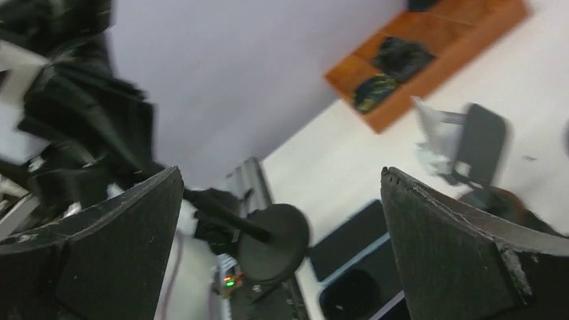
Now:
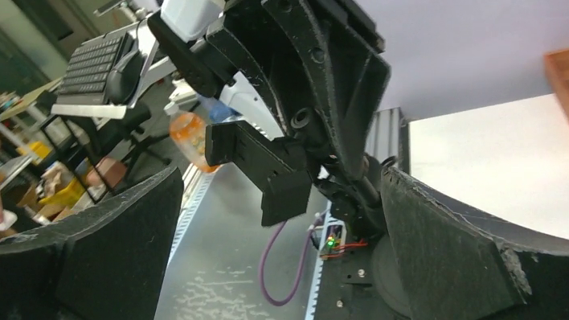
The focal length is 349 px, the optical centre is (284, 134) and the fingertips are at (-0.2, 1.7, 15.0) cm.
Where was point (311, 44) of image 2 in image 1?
[82, 104]
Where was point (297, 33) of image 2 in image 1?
[70, 100]
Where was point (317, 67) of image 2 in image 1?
[94, 117]
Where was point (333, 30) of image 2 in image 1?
[101, 94]
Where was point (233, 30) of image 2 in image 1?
[33, 115]
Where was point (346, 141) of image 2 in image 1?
[135, 153]
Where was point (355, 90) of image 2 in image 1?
[132, 123]
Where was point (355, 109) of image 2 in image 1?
[138, 134]
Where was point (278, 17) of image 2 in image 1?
[54, 95]
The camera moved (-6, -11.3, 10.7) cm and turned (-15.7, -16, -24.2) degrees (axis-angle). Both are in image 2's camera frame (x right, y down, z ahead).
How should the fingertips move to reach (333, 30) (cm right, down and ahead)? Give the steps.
Same point in image 1: (101, 94)
Lens distortion: small
Without the rotation = (101, 94) rotated by (15.7, 16, 24.2) degrees = (250, -52)
Disparity in x = 250 - 333 = -83 px
Pixels from centre = 250 - 284 = -34 px
Depth = (focal length * move right - pixels from centre * move ahead) / disparity = (349 * (-6) - (-34) * 10.7) / (-83) = (-2094 - (-363.8)) / (-83) = -1730.2 / (-83) = 20.8 cm
Right of the camera = (x - centre x) * depth / focal length = (333 - 284) * 20.8 / 349 = 2.9 cm
Down from the camera = (y - centre y) * depth / focal length = (30 - 134) * 20.8 / 349 = -6.2 cm
From the fingertips = (right, down, depth) - fingertips = (2.9, -6.2, 20.8) - (-0.2, 1.7, 15.0) = (3.1, -7.9, 5.8) cm
Between the fingers? no
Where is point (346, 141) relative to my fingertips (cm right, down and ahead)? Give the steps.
Same point in image 1: (135, 153)
Lens distortion: small
Without the rotation = (135, 153) rotated by (15.7, 16, 24.2) degrees = (259, 19)
Disparity in y = 19 - 141 = -122 px
Pixels from centre = 19 - 134 = -115 px
Depth = (focal length * move down - pixels from centre * move ahead) / disparity = (349 * (-11.3) - (-115) * 10.7) / (-122) = (-3943.7 - (-1230.5)) / (-122) = -2713.2 / (-122) = 22.2 cm
Right of the camera = (x - centre x) * depth / focal length = (346 - 284) * 22.2 / 349 = 3.9 cm
Down from the camera = (y - centre y) * depth / focal length = (141 - 134) * 22.2 / 349 = 0.4 cm
From the fingertips = (right, down, depth) - fingertips = (3.9, 0.4, 22.2) - (-0.2, 1.7, 15.0) = (4.1, -1.3, 7.2) cm
Between the fingers? no
